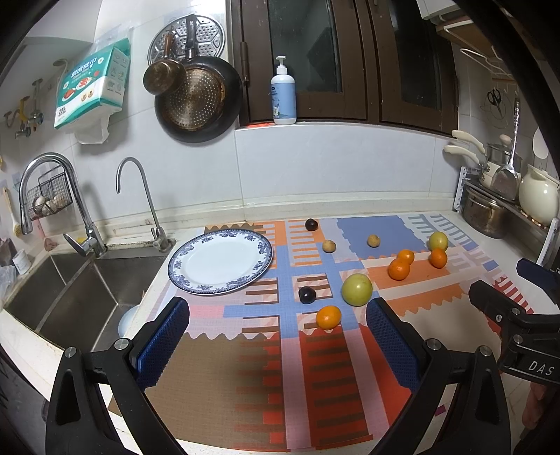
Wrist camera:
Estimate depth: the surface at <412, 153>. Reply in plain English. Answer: 495 millimetres from the camera.
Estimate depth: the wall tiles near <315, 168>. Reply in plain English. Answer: 522 millimetres from the camera.
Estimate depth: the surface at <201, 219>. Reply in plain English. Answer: 566 millimetres from the camera.
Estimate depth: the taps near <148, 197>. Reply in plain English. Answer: 441 millimetres from the camera.
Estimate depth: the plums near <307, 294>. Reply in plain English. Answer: 309 millimetres from the camera.
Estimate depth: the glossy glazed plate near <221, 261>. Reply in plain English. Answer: 422 millimetres from the camera.
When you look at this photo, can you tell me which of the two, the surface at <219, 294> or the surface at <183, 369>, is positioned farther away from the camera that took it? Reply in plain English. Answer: The surface at <219, 294>, it's more distant.
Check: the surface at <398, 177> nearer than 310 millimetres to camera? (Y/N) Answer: N
